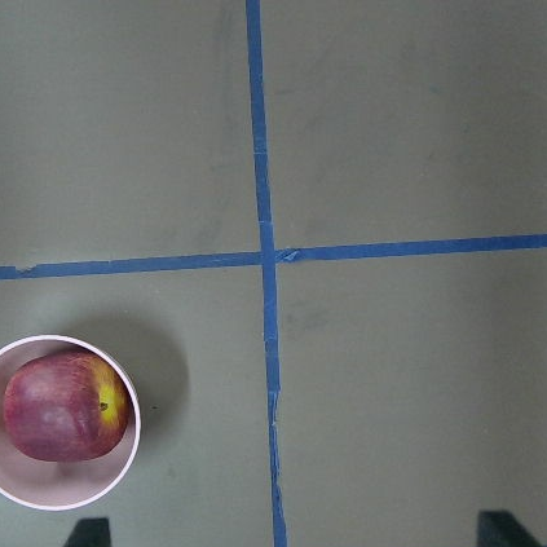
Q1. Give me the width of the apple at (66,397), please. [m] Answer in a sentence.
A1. The apple at (66,397) has a width of 0.081 metres.

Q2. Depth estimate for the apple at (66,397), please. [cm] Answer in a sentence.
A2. Measured from the camera, the apple at (66,397) is 38.2 centimetres away.

